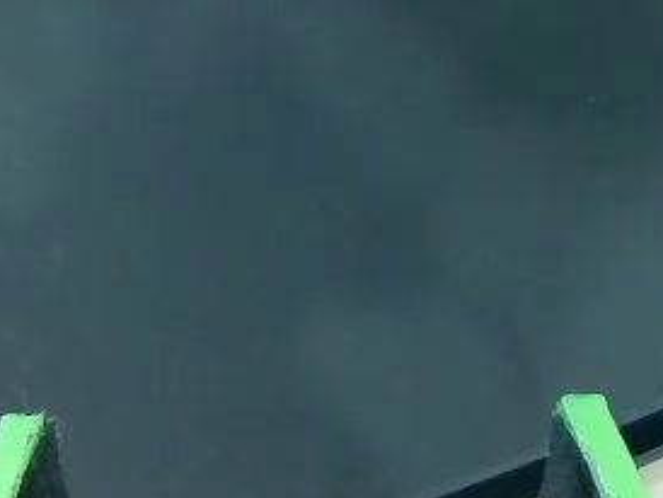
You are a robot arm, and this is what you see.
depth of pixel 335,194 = 0.306 meters
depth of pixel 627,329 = 0.306 meters
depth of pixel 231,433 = 0.290 meters
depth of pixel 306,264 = 0.301 meters
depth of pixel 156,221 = 0.299 meters
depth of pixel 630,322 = 0.307 meters
